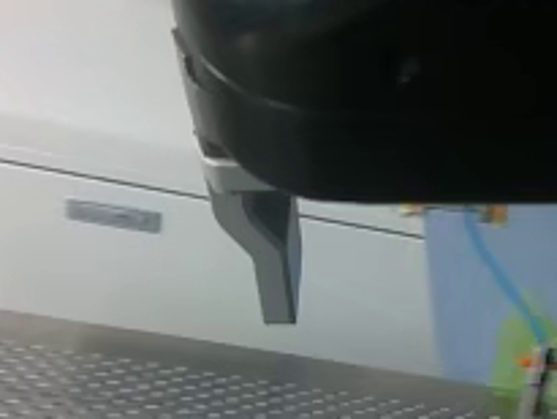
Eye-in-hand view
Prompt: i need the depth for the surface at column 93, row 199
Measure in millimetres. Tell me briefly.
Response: About 1104 millimeters.

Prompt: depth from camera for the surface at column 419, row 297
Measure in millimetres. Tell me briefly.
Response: Around 1077 millimeters.

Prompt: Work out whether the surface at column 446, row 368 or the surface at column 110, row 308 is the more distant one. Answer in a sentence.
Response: The farther one is the surface at column 110, row 308.

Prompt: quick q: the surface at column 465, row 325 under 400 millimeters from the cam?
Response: No.

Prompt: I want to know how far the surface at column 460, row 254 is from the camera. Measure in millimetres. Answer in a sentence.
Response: The depth is 1000 millimeters.

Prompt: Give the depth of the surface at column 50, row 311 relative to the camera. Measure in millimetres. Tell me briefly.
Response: About 1117 millimeters.

